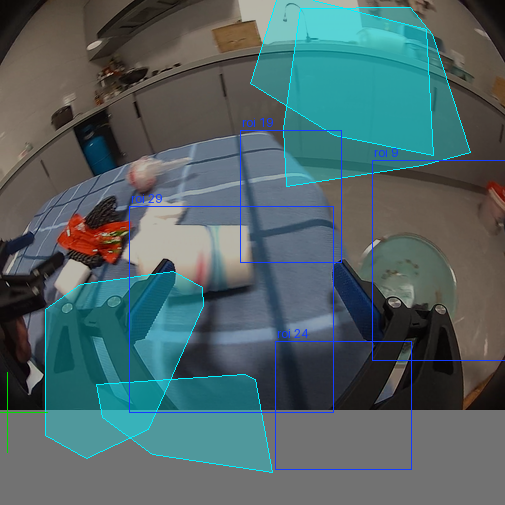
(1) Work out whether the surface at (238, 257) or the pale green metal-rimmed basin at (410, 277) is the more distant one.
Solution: The pale green metal-rimmed basin at (410, 277).
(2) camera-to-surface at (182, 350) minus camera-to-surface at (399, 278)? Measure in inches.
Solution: Roughly -7.4 inches.
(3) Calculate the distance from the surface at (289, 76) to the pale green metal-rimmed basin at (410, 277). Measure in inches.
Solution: Roughly 40.0 inches.
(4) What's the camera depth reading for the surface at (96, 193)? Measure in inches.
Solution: Roughly 14.0 inches.
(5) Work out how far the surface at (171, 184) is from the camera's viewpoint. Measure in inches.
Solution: Roughly 12.3 inches.
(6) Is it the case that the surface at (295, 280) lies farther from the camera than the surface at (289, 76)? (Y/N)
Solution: N.
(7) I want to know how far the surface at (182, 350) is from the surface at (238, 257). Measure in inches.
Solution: Roughly 3.7 inches.
